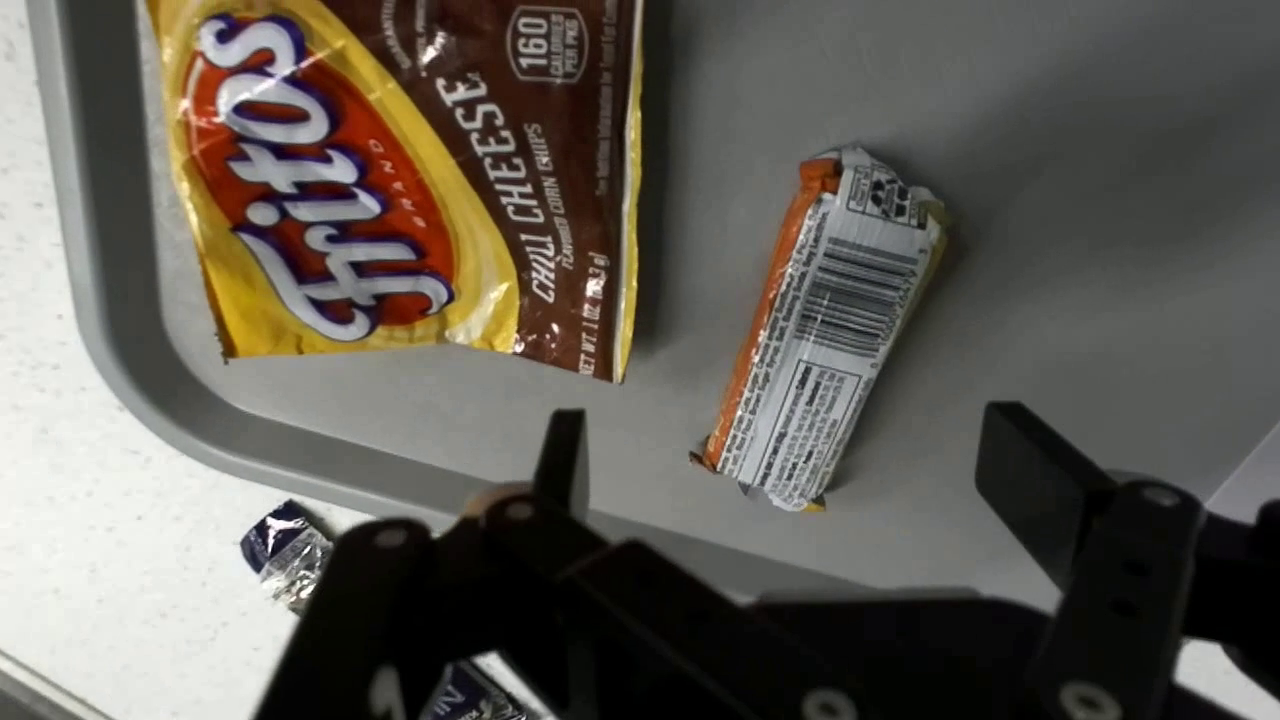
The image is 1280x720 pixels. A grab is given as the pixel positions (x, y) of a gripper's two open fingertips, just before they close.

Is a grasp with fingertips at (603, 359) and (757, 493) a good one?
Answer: No

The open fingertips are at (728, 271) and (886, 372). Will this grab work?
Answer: Yes

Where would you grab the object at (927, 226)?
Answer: [[708, 318], [897, 362]]

